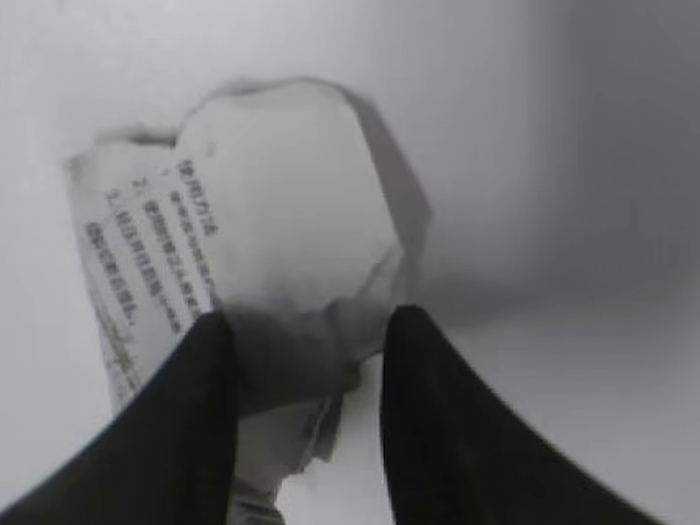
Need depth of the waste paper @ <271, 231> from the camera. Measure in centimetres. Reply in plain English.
The camera's distance to the waste paper @ <271, 231> comes out to 11.5cm.

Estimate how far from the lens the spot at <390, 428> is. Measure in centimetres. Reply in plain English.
The spot at <390, 428> has a depth from the camera of 11.3cm.

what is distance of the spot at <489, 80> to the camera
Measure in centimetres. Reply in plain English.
The spot at <489, 80> has a depth from the camera of 11.2cm.

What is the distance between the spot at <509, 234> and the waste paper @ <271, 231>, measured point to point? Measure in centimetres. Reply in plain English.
The spot at <509, 234> and the waste paper @ <271, 231> sit about 3.9cm from each other.

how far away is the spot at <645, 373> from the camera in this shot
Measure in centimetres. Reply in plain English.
Relative to the camera, the spot at <645, 373> sits at a depth of 13.8cm.

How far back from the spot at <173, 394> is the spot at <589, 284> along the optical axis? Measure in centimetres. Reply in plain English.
Relative to the spot at <173, 394>, the spot at <589, 284> is further back by 3.7cm.

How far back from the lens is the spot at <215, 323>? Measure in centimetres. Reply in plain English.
From the viewpoint of this photo, the spot at <215, 323> is 11.2cm away.

